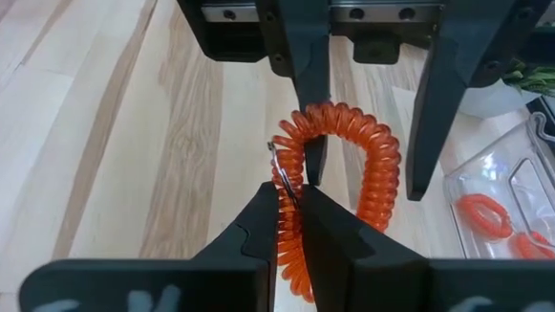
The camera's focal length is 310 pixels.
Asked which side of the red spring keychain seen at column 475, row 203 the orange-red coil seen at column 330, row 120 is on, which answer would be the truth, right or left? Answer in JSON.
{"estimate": "left"}

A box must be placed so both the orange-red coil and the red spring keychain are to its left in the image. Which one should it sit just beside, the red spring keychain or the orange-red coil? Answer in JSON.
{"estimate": "the red spring keychain"}

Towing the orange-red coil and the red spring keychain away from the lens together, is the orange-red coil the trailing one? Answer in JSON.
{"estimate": "yes"}

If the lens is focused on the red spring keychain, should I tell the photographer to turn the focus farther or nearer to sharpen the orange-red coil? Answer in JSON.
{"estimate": "nearer"}

